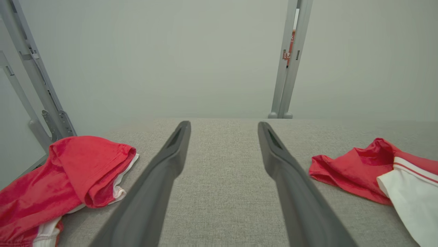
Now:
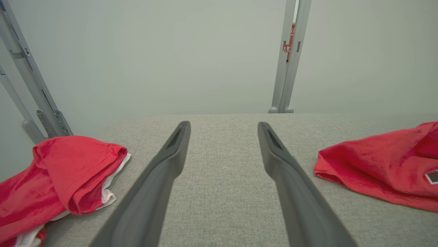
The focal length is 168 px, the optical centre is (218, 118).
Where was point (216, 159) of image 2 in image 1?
[219, 160]
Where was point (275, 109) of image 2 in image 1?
[275, 114]
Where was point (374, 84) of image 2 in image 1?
[370, 92]
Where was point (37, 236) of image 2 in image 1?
[56, 226]
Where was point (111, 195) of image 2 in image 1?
[122, 191]
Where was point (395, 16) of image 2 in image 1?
[391, 27]
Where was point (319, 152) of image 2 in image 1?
[314, 156]
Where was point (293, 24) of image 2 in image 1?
[294, 31]
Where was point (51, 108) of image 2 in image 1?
[56, 109]
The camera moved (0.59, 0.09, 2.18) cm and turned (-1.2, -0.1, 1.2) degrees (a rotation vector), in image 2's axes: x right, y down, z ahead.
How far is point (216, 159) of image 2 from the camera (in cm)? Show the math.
In image 1: (219, 160)
Lens distortion: small
With the camera's turn undone = (219, 160) rotated by (1.2, 0.1, -1.2) degrees = (220, 156)
Parallax in x = 220 − 216 = 4 px, too small to triangulate
Estimated depth ≈ 26.8 cm
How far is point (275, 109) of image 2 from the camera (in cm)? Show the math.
In image 1: (275, 114)
Lens distortion: small
With the camera's turn undone = (275, 114) rotated by (1.2, 0.1, -1.2) degrees = (275, 109)
Parallax in x = 275 − 275 = 0 px, too small to triangulate
Estimated depth ≈ 71.2 cm
